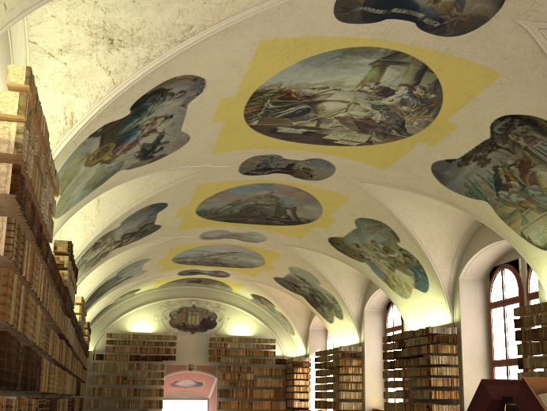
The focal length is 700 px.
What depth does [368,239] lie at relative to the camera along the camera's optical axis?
2151 centimetres

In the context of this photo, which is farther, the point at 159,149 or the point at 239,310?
the point at 239,310

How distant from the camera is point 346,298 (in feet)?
89.6

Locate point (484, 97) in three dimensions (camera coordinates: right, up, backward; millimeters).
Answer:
(3830, 1953, -12765)

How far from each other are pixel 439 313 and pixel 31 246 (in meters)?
15.4

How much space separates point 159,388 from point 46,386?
24740 mm

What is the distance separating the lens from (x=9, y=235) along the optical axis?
625 cm

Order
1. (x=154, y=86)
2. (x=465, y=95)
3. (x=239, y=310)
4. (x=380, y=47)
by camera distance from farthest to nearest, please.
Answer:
(x=239, y=310) → (x=465, y=95) → (x=380, y=47) → (x=154, y=86)

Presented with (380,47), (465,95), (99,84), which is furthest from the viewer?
(465,95)

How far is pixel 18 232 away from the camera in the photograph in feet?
21.3

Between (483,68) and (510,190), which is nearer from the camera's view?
(483,68)

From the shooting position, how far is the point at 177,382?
36.0m

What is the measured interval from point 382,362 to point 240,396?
33.0ft

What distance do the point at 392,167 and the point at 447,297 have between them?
5528 millimetres

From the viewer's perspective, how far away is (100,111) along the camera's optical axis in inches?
415

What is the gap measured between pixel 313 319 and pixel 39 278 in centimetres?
2654

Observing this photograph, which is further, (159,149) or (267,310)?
(267,310)

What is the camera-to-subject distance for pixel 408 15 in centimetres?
1081

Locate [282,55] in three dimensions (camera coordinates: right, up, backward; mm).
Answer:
(147, 2473, -11765)

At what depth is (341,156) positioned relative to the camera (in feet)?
55.0

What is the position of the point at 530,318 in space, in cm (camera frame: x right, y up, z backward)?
(553, -242, -1485)

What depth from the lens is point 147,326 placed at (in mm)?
35135

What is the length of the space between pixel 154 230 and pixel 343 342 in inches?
437
